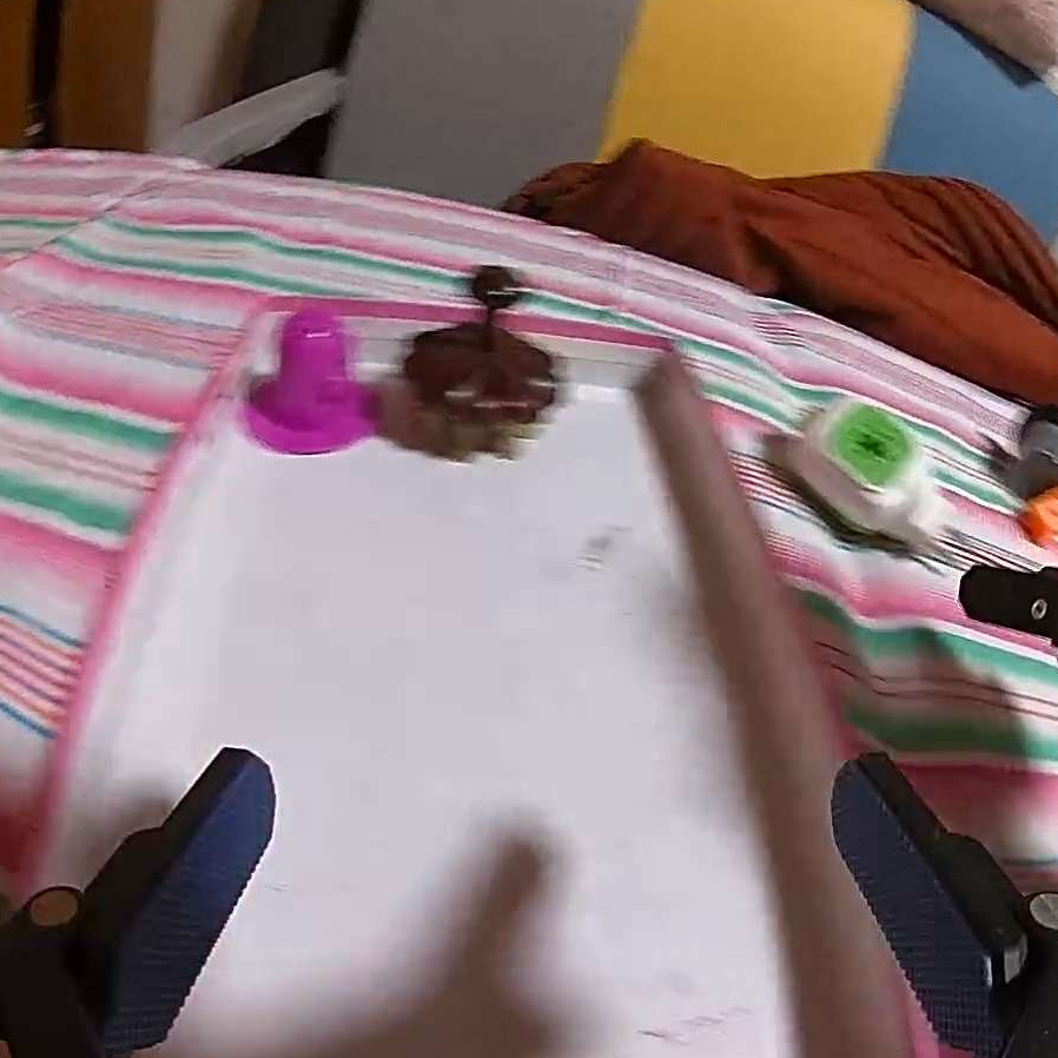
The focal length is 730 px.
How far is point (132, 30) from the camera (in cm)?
88.4
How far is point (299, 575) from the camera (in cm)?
21.6
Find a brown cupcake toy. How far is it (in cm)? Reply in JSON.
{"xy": [482, 390], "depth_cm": 25.3}
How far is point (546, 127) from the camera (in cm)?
87.2
